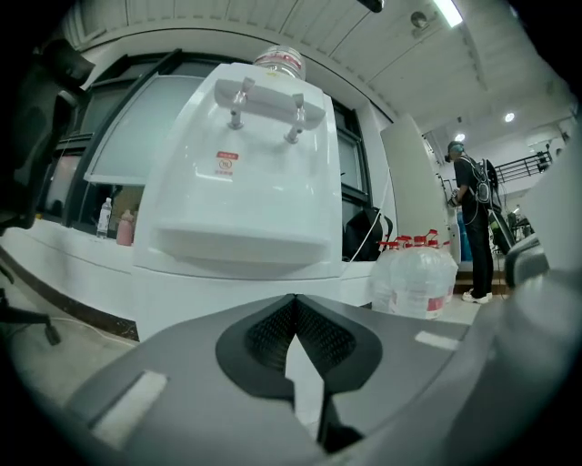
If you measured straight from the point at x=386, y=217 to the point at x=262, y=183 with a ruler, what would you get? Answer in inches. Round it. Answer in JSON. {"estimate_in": 43}
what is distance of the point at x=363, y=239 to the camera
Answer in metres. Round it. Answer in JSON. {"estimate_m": 1.01}
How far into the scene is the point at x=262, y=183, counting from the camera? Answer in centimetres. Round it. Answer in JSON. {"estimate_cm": 21}
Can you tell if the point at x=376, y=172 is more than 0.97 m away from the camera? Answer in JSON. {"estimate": true}
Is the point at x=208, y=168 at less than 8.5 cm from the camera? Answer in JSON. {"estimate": false}
